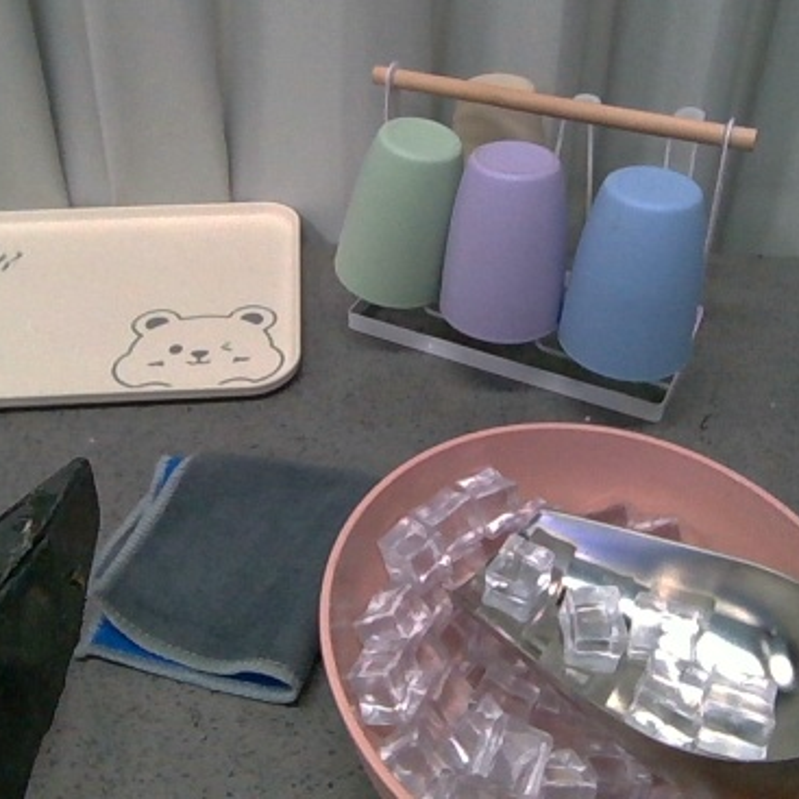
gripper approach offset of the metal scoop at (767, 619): 130 mm
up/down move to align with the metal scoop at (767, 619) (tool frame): down by 185 mm
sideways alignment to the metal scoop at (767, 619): right by 134 mm
